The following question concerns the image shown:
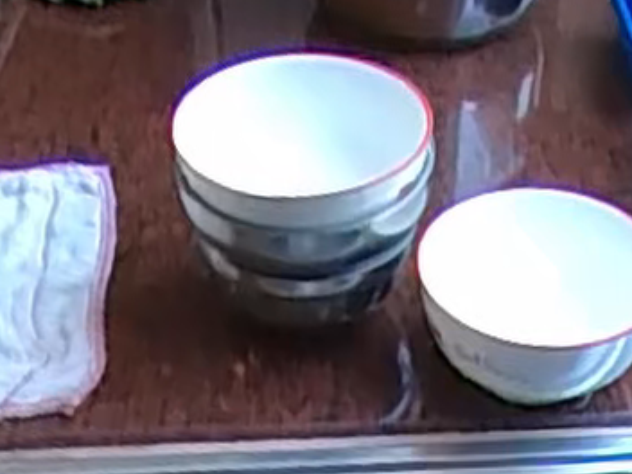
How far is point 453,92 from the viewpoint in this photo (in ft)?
3.119

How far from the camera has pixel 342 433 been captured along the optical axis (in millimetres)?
666

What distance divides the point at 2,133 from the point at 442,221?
1.210 feet

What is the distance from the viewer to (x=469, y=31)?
995 mm

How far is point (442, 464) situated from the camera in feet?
2.156

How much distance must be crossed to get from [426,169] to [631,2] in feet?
1.191

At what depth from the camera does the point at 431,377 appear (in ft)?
2.504

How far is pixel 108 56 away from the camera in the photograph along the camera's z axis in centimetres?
104.2

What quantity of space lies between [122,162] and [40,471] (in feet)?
0.895

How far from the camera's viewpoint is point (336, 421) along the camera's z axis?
66.9 cm

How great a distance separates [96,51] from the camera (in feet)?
3.415

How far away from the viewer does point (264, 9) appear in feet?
3.831

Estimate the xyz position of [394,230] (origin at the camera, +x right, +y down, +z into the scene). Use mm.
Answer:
(41, -3, 666)

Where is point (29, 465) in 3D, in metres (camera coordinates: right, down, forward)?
(-0.137, 0.111, 0.663)

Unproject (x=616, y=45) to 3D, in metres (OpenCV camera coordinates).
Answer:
(0.240, -0.154, 0.987)

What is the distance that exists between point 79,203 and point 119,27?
26.5 centimetres

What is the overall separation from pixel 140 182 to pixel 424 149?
0.250 metres

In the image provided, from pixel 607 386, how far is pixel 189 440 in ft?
0.709
